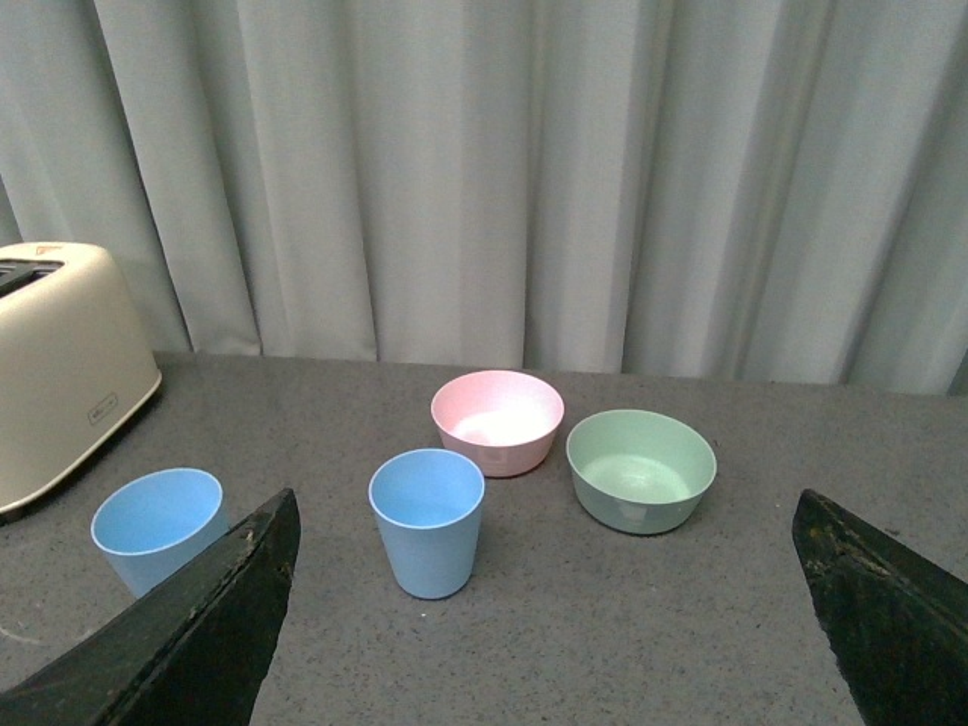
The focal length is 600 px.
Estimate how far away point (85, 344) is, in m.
0.534
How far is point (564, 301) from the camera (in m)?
0.668
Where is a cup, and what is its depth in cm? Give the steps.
Location: (428, 490)
Edge pixels: (427, 449), (427, 598)
Span in the image = 598 - 449 = 149 px
Physical span ≈ 10.2 cm
Distance = focal length * physical span / span in the image = 600 * 10.2 / 149 = 41.1 cm
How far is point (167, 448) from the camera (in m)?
0.573
